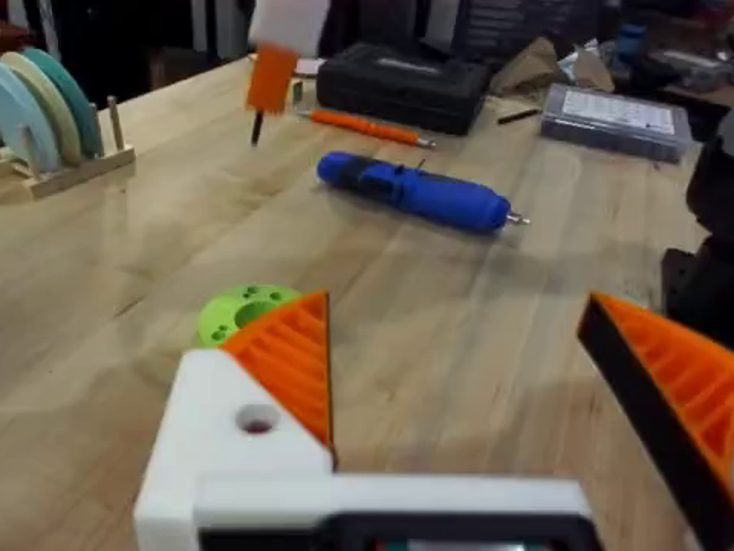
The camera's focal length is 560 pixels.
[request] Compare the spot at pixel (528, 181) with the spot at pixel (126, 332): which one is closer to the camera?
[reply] Closer: the spot at pixel (126, 332)
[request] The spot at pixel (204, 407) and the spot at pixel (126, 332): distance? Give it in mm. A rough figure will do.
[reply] Close to 301 millimetres.
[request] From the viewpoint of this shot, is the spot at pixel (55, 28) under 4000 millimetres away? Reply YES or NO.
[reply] YES
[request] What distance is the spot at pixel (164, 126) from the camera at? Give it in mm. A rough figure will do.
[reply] Its depth is about 716 millimetres.
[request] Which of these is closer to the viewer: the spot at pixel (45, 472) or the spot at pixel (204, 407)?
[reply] Going with the spot at pixel (204, 407).
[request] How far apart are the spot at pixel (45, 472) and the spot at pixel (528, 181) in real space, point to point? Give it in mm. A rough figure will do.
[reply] Estimated: 591 millimetres.
